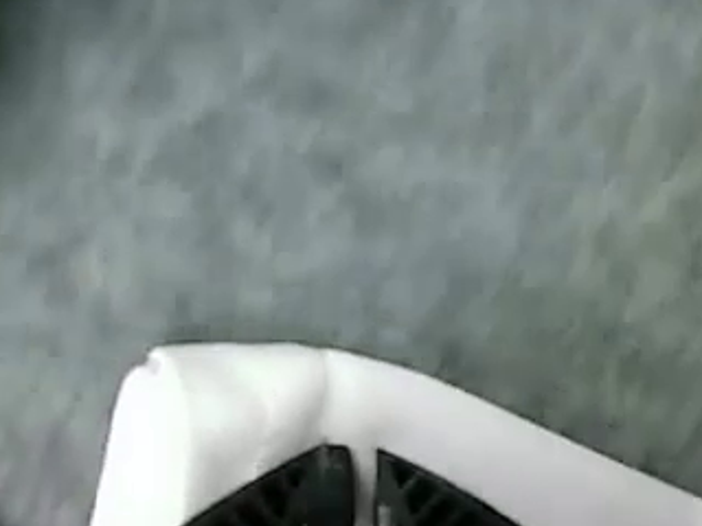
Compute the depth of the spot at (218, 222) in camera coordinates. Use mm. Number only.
105
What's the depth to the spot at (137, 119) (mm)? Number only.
102
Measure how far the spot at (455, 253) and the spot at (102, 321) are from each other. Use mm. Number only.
38
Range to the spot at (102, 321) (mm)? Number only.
106
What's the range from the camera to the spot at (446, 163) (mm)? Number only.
105
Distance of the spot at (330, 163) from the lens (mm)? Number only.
104
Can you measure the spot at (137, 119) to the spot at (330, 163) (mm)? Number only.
20
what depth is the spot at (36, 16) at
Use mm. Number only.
100
